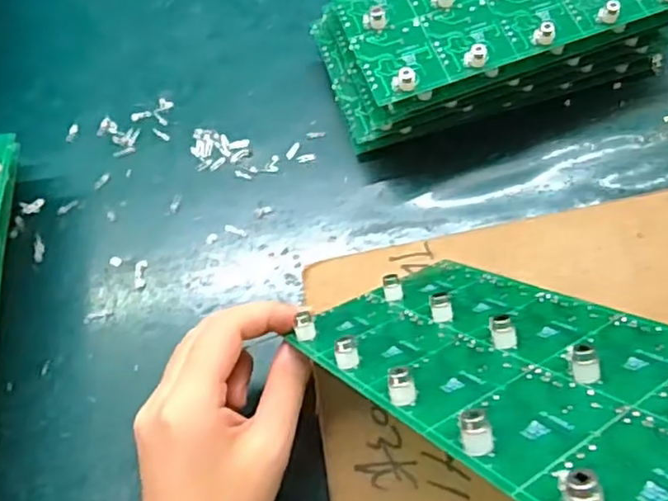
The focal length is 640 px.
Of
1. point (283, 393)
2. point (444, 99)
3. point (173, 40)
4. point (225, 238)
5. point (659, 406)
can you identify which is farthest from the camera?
point (173, 40)

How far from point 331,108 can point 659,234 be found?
239mm

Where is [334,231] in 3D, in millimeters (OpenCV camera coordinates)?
(4, -14, 421)

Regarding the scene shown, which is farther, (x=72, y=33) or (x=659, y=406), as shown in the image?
(x=72, y=33)

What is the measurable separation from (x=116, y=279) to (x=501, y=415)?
0.946 ft

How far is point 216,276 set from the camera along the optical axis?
0.424m

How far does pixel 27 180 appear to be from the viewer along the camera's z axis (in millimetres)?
466

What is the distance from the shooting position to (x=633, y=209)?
0.374m

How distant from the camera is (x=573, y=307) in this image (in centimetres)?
27.9

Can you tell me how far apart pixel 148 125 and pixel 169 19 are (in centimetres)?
10.3

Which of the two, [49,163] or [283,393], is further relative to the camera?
[49,163]

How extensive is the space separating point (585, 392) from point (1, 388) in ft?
1.095

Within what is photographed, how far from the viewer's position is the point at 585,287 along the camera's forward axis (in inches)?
14.30

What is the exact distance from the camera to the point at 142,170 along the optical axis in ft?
1.513

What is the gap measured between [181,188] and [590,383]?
0.313m

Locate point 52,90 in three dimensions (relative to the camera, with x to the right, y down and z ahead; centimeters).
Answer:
(-19.7, -11.9, 49.6)

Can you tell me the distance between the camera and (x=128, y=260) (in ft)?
1.438

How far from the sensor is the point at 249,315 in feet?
1.052

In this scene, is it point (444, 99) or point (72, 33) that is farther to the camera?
point (72, 33)

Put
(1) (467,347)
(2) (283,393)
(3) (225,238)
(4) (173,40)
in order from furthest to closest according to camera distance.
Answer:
(4) (173,40) → (3) (225,238) → (2) (283,393) → (1) (467,347)

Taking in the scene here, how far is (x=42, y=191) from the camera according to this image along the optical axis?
464 millimetres

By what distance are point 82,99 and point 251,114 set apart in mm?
123

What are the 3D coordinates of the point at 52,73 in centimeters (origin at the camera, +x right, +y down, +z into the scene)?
(-20.1, -13.3, 50.4)
